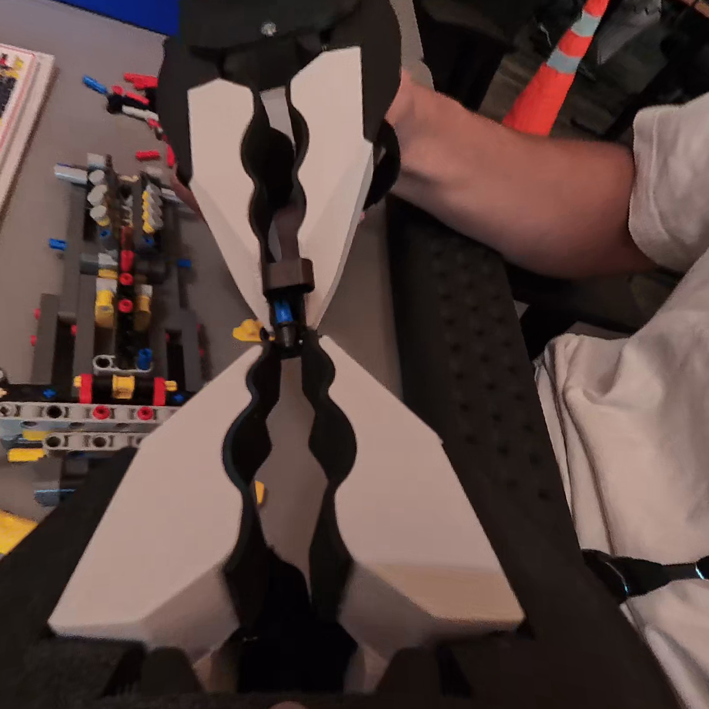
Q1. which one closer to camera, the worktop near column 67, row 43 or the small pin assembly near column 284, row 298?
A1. The small pin assembly

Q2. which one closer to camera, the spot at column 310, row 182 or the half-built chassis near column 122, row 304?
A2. The spot at column 310, row 182

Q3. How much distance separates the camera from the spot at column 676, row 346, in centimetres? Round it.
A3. 32 centimetres

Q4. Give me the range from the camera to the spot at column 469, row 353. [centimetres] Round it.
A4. 31 centimetres

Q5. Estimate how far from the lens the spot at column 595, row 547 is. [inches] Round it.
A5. 11 inches

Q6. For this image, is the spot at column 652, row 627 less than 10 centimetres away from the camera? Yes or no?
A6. No

